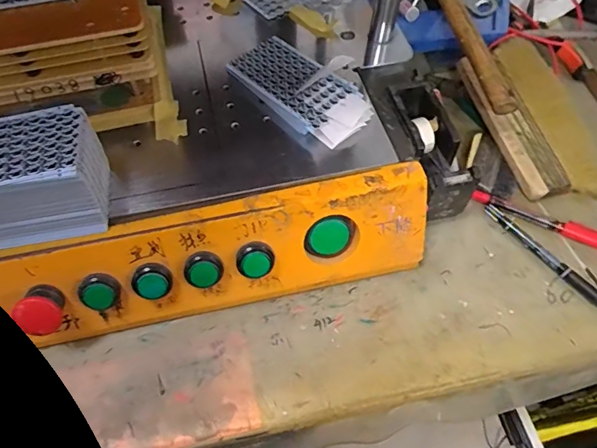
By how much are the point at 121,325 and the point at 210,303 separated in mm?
80

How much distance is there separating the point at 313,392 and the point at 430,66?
42.2 centimetres

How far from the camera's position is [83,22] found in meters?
0.34

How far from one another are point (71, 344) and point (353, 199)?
27.7 cm

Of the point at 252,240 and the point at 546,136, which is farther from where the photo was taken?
the point at 546,136

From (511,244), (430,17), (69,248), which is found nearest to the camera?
(69,248)

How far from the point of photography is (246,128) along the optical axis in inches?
15.95

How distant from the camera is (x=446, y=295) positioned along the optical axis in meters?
0.42

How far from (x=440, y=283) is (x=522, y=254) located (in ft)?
0.29

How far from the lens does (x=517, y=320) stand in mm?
406

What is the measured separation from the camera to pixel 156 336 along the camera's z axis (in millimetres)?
388

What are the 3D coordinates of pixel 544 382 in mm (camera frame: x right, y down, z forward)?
(208, 135, 395)

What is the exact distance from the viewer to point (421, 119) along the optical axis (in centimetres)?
43.5

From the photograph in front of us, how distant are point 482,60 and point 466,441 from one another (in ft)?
2.77

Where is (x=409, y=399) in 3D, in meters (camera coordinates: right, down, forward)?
(0.091, 0.144, 0.373)

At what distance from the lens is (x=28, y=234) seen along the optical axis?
32.9 cm

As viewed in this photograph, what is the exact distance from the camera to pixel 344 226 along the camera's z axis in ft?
1.29

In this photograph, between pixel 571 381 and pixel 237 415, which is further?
pixel 571 381

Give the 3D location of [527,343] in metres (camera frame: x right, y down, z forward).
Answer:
(0.195, 0.102, 0.395)

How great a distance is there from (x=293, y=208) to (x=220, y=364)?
14.7 cm

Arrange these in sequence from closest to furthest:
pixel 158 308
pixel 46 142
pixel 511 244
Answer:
1. pixel 46 142
2. pixel 158 308
3. pixel 511 244

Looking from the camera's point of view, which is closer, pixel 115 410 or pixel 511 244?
pixel 115 410

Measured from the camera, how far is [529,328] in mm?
402
